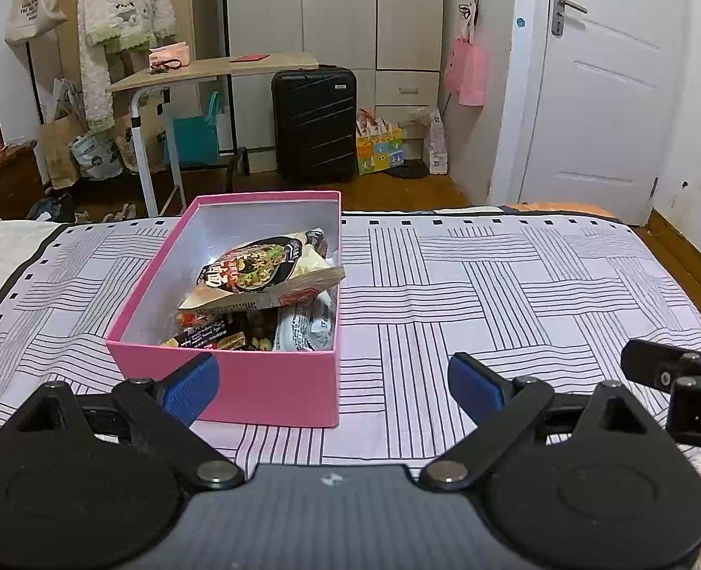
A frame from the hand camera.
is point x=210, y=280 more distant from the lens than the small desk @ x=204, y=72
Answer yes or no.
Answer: no
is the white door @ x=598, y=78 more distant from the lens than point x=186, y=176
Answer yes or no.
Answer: no
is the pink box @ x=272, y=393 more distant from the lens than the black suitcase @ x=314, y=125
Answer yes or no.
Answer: no
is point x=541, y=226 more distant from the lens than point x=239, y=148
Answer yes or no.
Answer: no
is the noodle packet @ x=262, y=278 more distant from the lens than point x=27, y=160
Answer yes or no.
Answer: no
